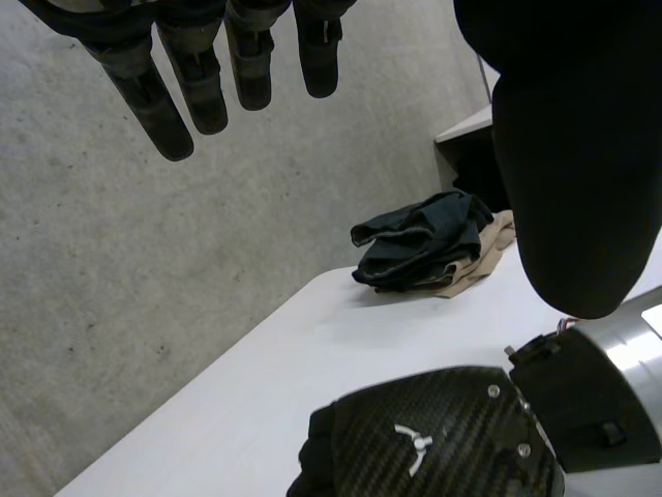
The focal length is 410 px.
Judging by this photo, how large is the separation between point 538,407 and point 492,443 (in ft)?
0.097

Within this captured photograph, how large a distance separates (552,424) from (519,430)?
1.7 centimetres

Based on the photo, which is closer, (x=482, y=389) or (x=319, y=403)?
(x=482, y=389)

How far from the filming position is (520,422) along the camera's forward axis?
172mm

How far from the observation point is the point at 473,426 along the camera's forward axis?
17.5 cm

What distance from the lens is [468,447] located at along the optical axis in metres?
0.169

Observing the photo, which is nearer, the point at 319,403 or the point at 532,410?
the point at 532,410

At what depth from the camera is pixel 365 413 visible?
7.54 inches

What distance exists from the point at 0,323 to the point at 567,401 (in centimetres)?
61.6

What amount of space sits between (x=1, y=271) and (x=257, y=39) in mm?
529

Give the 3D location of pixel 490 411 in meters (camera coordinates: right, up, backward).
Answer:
(0.070, -0.071, -0.178)

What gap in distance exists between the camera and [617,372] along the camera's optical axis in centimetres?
16.6

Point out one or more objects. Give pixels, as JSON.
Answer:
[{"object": "beige cloth", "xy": [486, 250]}]

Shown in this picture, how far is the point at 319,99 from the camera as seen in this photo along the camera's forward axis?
1.084 metres

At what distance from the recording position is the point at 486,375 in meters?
0.192

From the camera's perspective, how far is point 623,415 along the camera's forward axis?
0.531ft

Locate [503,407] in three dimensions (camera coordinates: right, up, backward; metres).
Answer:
(0.076, -0.069, -0.179)
